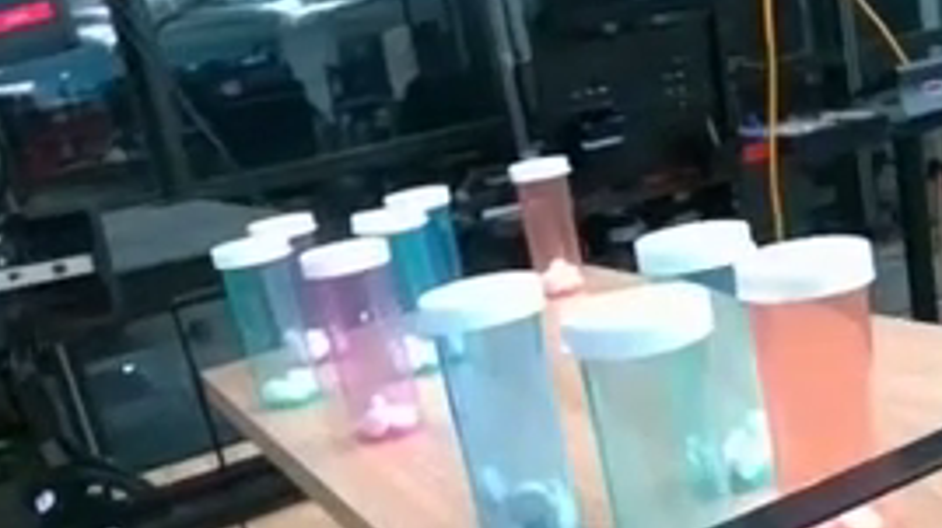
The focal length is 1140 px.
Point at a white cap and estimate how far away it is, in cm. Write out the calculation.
Location: (635, 323)
Edges: (561, 335), (710, 311)
Apparent size = √((710 − 561)² + (335 − 311)²) = 151 px
Actual size ≈ 2.6 cm
Depth = focal length × actual size ÷ apparent size = 1140 × 2.6 ÷ 151 = 19.6 cm
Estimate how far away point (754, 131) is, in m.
2.70
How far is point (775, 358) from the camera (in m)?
0.22
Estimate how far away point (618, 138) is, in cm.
251.3
